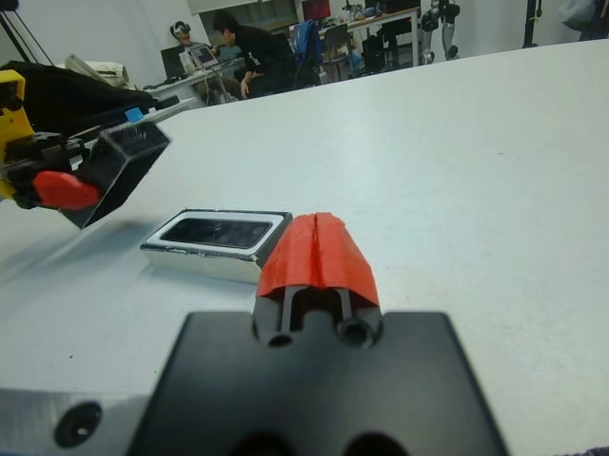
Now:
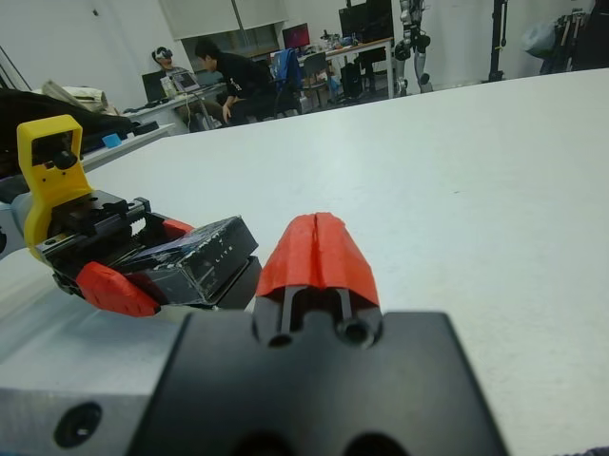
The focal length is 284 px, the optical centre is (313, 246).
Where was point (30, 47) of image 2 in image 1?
[51, 24]
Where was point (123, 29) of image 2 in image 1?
[141, 4]
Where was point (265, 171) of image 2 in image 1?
[288, 143]
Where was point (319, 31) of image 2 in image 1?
[340, 3]
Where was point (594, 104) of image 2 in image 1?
out of view
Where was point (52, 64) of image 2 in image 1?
[72, 40]
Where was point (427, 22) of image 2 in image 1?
out of view
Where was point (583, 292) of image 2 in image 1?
out of view
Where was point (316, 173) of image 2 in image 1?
[342, 144]
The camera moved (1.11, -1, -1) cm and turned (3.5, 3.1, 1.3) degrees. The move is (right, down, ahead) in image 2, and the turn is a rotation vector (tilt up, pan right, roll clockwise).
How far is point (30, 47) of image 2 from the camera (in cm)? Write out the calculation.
Match in image 1: (51, 24)
Lens distortion: too large to triangulate
Estimated depth ≈ 204.8 cm
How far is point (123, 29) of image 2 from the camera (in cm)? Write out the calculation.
Match in image 1: (141, 4)
Lens distortion: too large to triangulate
Estimated depth ≈ 261.2 cm
